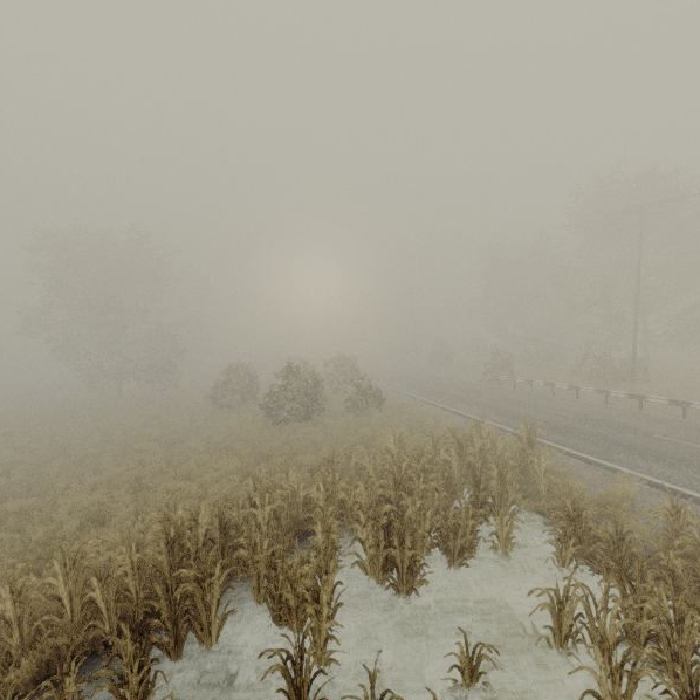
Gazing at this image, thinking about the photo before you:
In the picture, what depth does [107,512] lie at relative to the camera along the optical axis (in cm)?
1124

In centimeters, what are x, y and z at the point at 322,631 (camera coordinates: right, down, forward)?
(-43, 450, 595)

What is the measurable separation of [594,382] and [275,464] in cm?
2426

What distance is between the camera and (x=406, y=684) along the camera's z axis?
234 inches

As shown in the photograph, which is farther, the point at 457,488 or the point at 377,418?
the point at 377,418

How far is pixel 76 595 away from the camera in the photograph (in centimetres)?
682

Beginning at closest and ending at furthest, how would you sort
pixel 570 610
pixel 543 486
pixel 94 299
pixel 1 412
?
pixel 570 610 → pixel 543 486 → pixel 94 299 → pixel 1 412

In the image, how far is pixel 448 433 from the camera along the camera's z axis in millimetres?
13852

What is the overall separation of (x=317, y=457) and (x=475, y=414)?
10.00 m

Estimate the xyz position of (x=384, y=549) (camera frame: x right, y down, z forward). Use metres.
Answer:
(0.76, 4.33, 8.05)

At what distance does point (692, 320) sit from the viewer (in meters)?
28.0

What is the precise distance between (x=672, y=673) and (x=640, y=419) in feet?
46.9

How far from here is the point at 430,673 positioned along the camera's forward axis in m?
6.12

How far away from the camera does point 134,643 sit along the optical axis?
5490 millimetres

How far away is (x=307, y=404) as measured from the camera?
21.3 m

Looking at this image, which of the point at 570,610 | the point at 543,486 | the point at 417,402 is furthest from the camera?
the point at 417,402

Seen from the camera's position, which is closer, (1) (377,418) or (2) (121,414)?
(1) (377,418)

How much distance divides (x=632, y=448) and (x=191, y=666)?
14520mm

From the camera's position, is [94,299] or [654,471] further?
[94,299]

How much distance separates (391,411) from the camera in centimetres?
2352

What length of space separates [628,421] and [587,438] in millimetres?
3342

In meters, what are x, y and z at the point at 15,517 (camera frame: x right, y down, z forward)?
(-9.81, 4.96, 11.23)
